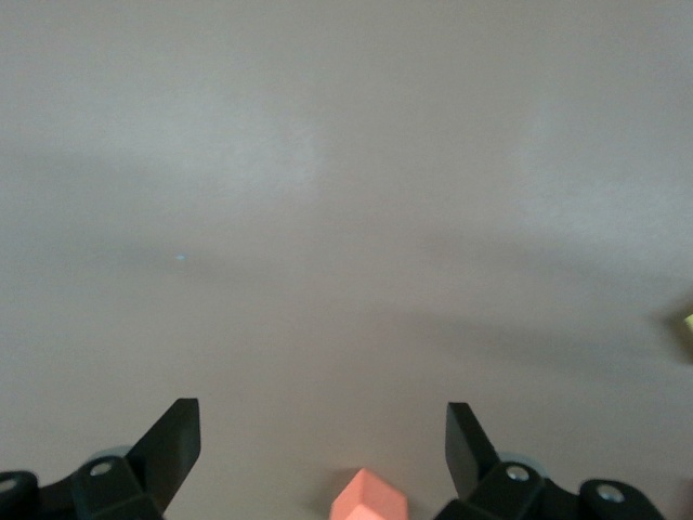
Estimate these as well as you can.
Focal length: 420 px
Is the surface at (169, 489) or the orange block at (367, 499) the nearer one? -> The surface at (169, 489)
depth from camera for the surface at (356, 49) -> Roughly 41 centimeters
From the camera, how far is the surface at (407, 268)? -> Roughly 44 centimeters
